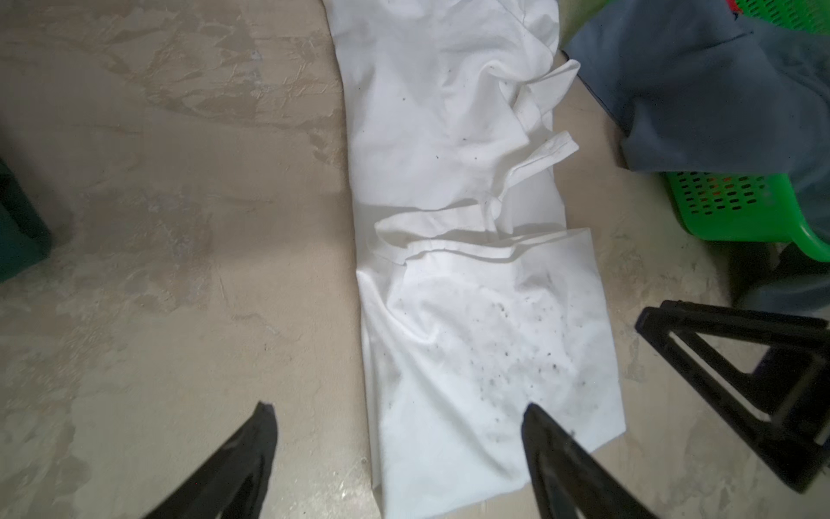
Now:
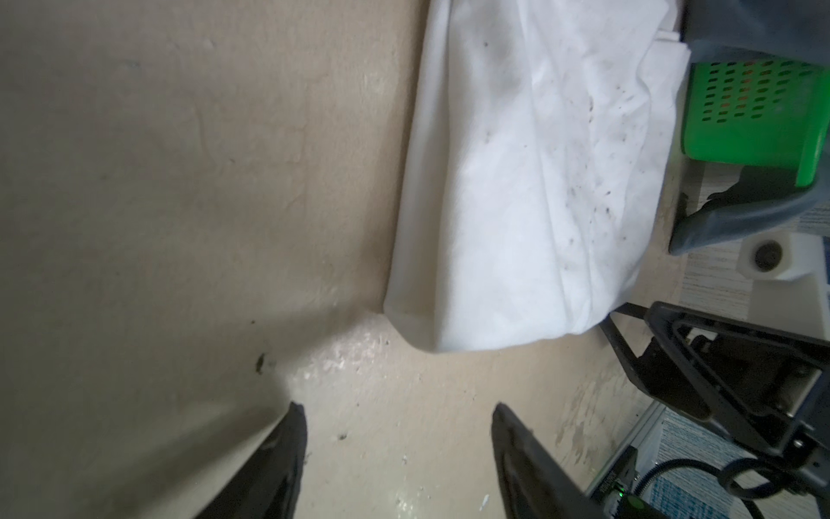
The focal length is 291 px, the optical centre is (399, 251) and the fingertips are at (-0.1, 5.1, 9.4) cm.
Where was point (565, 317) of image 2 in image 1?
[501, 479]
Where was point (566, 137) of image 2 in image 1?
[470, 355]
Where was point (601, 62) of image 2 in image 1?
[492, 289]
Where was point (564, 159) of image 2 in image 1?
[471, 370]
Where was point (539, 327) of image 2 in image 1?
[467, 495]
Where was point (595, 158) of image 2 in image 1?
[524, 335]
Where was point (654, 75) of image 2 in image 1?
[556, 263]
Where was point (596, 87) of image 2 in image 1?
[499, 297]
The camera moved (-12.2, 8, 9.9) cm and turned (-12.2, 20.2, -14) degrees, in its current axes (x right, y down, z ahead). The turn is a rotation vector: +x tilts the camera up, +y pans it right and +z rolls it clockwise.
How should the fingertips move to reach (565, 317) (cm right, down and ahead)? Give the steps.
Same point in image 1: (501, 479)
Lens distortion: small
Without the rotation = (501, 479) rotated by (12.2, -20.2, 14) degrees = (347, 391)
Parallax in x = 347 − 565 = -218 px
Pixels from centre = 347 − 399 = -52 px
Depth = (focal length × move right − pixels from centre × move ahead) / parallax = (291 × (-12.2) − (-52) × 9.9) / (-218) = (-3550.2 − (-514.8)) / (-218) = -3035.4 / (-218) = 13.9 cm
Right of the camera ≈ 8.0 cm
Down from the camera ≈ 3.0 cm
Offset = (right, down, depth) − fingertips = (8.0, 3.0, 13.9) − (-0.1, 5.1, 9.4) = (8.1, -2.1, 4.5) cm
Between the fingers? no
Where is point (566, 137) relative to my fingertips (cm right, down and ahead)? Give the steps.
Same point in image 1: (470, 355)
Lens distortion: small
Without the rotation = (470, 355) rotated by (12.2, -20.2, 14) degrees = (347, 289)
Parallax in x = 347 − 566 = -219 px
Pixels from centre = 347 − 399 = -52 px
Depth = (focal length × move right − pixels from centre × move ahead) / parallax = (291 × (-12.2) − (-52) × 9.9) / (-219) = (-3550.2 − (-514.8)) / (-219) = -3035.4 / (-219) = 13.9 cm
Right of the camera ≈ 8.0 cm
Down from the camera ≈ -5.1 cm
Offset = (right, down, depth) − fingertips = (8.0, -5.1, 13.9) − (-0.1, 5.1, 9.4) = (8.1, -10.2, 4.5) cm
Between the fingers? no
